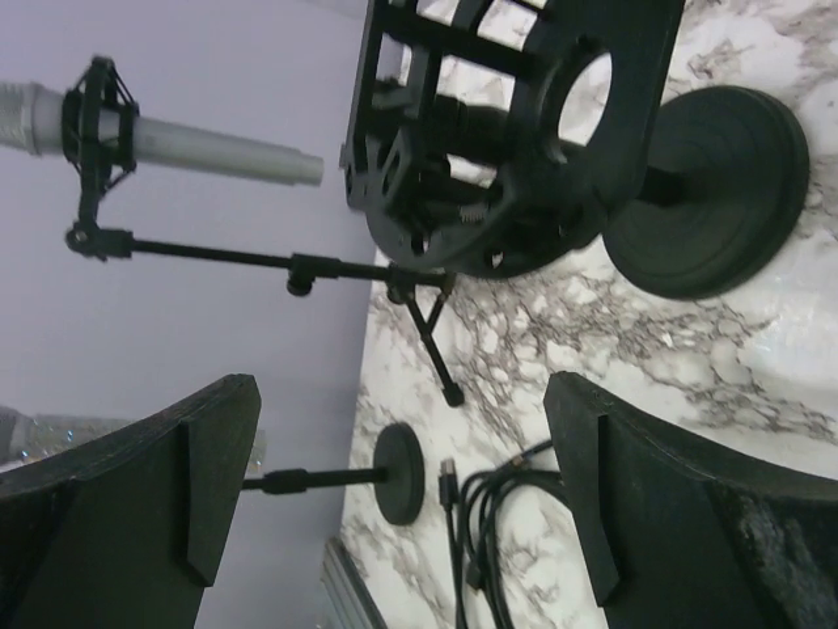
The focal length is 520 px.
- If the robot shifts sideways to the camera's right, does it go away from or toward the microphone at column 33, row 112?
(a) away from (b) toward
- (a) away from
- If the camera pans left, does the round-based stand at column 735, row 143 leave the frame earlier or later than whatever is at the centre right now?
(a) earlier (b) later
- (a) earlier
